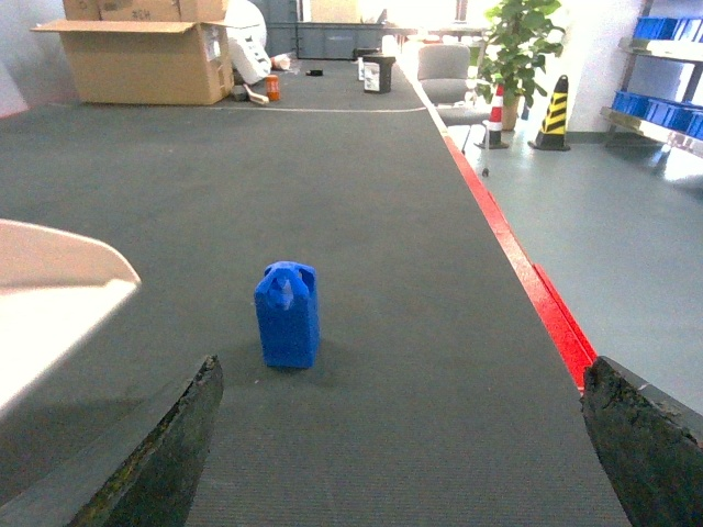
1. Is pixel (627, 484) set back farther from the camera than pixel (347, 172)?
no
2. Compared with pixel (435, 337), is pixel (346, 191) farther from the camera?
yes
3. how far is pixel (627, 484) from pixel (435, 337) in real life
~14.1 in
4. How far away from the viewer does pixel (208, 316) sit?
~18.4 in
